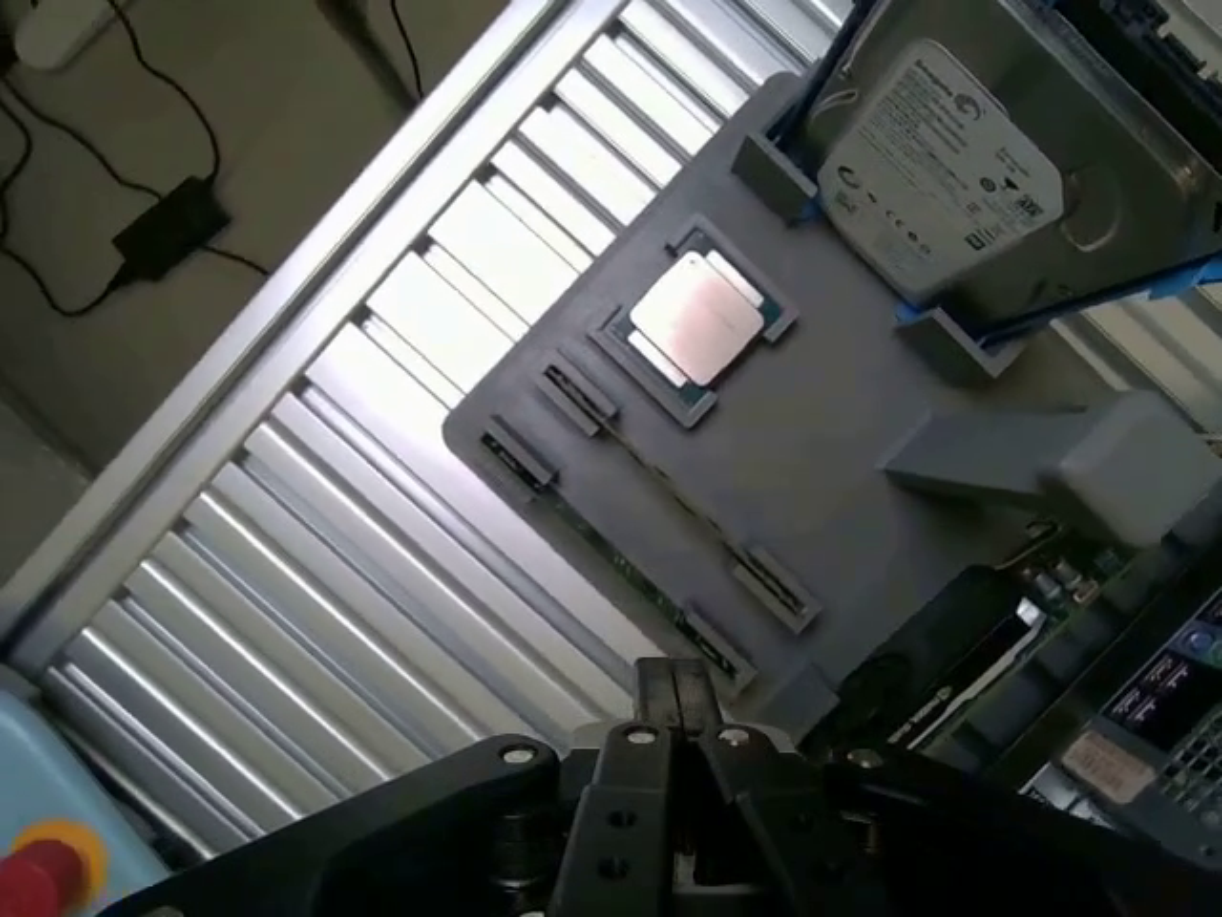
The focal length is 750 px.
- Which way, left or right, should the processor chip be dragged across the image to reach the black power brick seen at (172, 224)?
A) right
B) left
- B
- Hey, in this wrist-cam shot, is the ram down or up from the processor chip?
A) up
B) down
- B
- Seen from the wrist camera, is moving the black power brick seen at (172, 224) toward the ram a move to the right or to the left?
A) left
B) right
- B
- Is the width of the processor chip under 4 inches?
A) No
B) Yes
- B
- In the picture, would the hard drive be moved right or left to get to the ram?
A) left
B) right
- A
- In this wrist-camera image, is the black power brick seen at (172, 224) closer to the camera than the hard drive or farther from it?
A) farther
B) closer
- A
